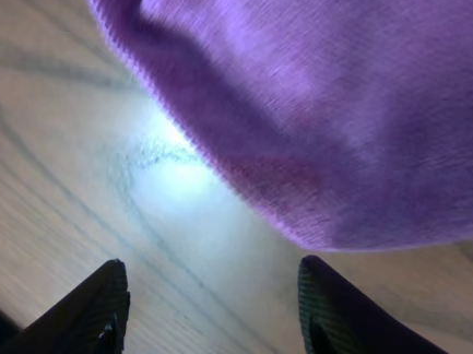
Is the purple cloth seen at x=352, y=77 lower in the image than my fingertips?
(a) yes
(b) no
(b) no
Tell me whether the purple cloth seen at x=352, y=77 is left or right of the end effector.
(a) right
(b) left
(a) right
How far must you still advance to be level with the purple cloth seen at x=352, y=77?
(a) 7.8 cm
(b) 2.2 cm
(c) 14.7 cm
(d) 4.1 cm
(d) 4.1 cm
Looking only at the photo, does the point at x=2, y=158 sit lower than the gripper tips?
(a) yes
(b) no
(b) no
